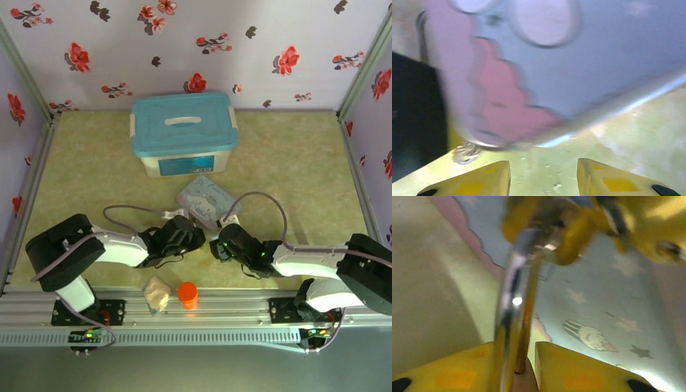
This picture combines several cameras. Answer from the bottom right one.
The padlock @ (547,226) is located 54 mm from the end effector's fingertips.
